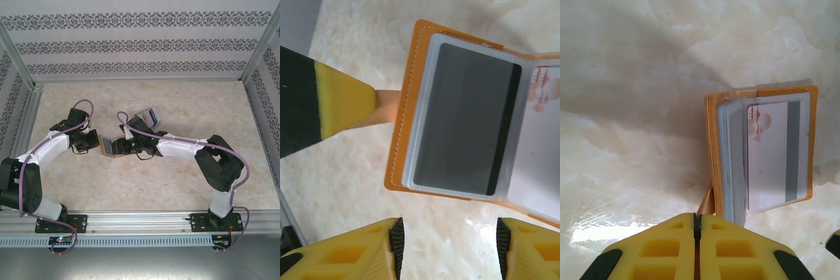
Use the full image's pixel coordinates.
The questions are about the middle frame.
Q1. How far are the tips of the gripper jaws from the open card holder at x=404, y=134? Report lengths in centimetres.
A1. About 6.4 cm straight-line.

